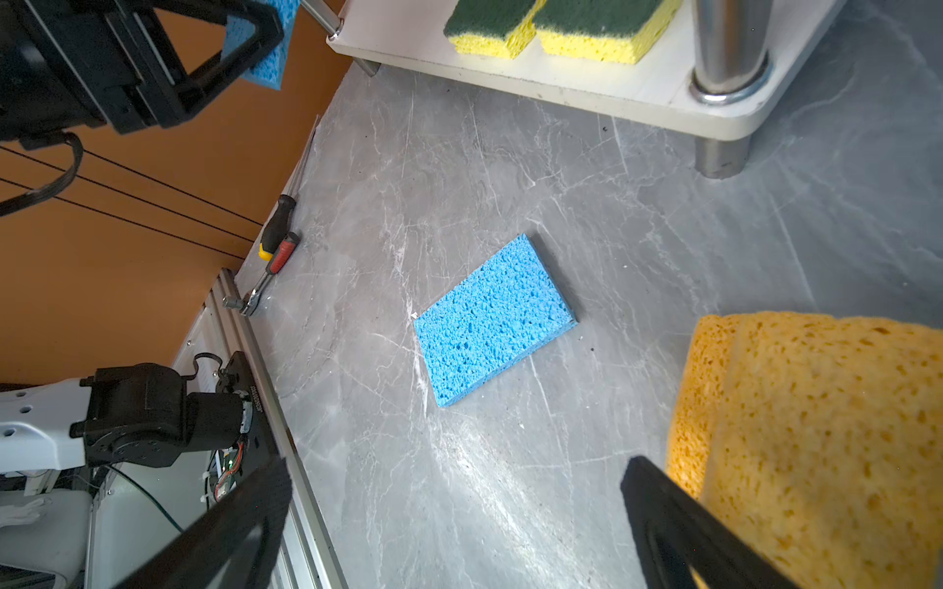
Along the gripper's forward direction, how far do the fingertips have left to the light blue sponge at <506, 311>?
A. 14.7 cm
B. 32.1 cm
A
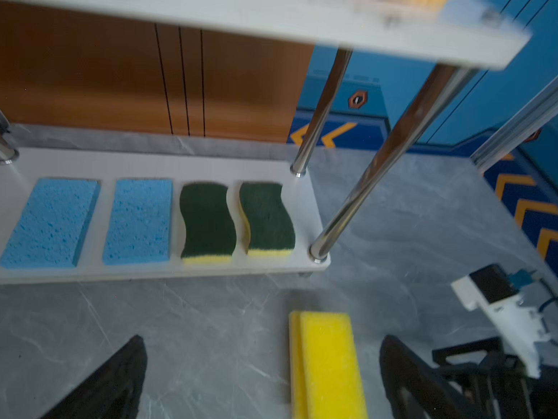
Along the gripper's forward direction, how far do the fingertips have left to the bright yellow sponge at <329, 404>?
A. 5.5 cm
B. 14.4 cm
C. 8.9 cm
C
